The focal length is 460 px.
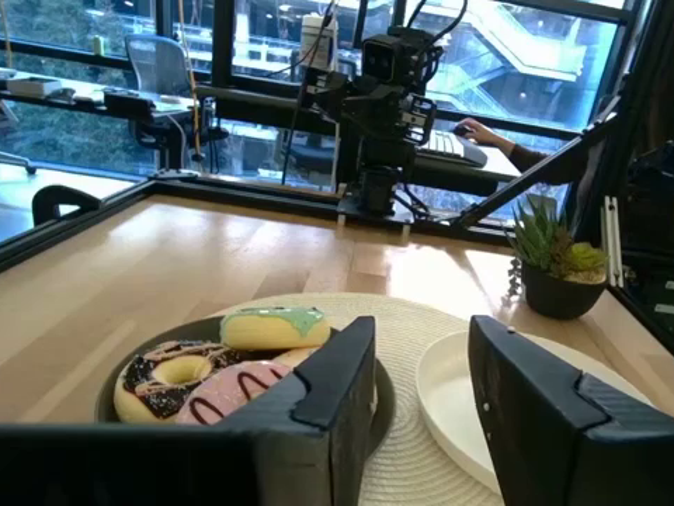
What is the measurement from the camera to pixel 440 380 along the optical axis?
0.379 m

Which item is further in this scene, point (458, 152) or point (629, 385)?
point (458, 152)

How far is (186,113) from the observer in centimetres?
213.6

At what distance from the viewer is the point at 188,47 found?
10.321ft

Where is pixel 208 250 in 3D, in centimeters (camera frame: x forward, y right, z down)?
(59.6, -16.1, -0.3)

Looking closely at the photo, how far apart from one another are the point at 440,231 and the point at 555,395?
28.03 inches

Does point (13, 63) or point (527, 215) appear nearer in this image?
point (527, 215)

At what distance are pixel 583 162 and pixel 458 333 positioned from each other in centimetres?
46.3

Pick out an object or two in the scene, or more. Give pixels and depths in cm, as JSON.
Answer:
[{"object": "green donut", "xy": [275, 326], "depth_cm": 33.3}]

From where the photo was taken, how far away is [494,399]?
8.5 cm

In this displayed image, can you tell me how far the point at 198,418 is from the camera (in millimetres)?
261

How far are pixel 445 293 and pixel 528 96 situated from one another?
10.352ft

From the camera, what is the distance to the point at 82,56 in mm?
3336

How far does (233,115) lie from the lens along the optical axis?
3.577ft

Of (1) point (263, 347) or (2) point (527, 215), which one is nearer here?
(1) point (263, 347)

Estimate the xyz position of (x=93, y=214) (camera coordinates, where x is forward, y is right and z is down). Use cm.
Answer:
(62.5, -31.5, -5.0)

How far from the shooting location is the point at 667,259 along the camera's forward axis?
73.5 cm

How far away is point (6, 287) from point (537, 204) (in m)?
0.569
